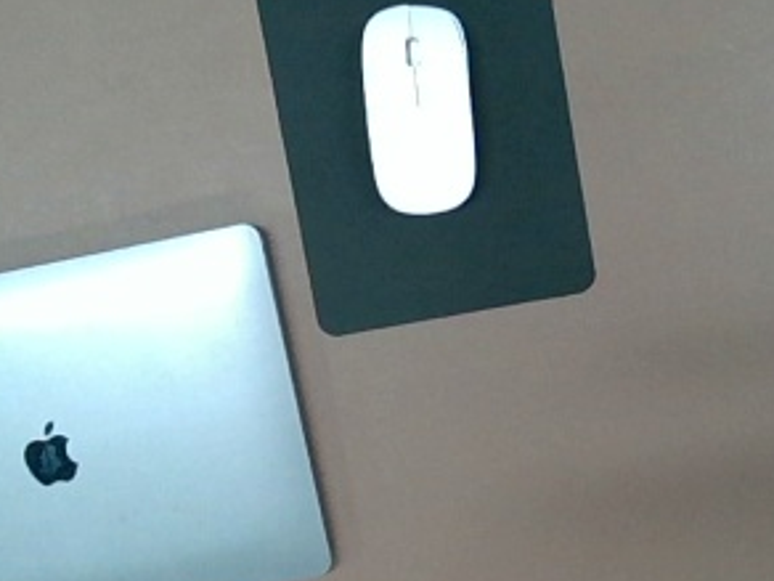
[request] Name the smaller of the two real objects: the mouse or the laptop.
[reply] the mouse
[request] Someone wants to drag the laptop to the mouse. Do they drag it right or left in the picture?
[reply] right
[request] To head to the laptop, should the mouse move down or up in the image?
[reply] down
